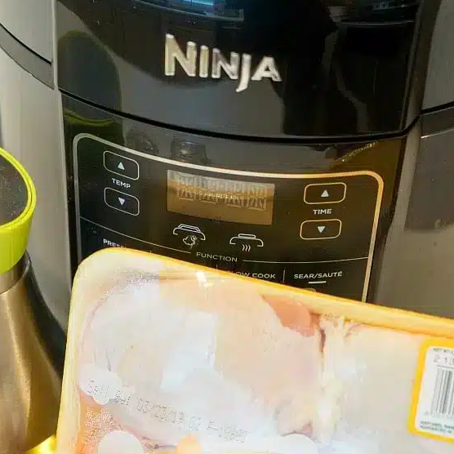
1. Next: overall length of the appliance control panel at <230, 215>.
14.3 centimeters
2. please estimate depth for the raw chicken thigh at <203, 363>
65.5 centimeters
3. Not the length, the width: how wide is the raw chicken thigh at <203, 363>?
11.0 centimeters
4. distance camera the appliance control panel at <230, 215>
66.2 centimeters
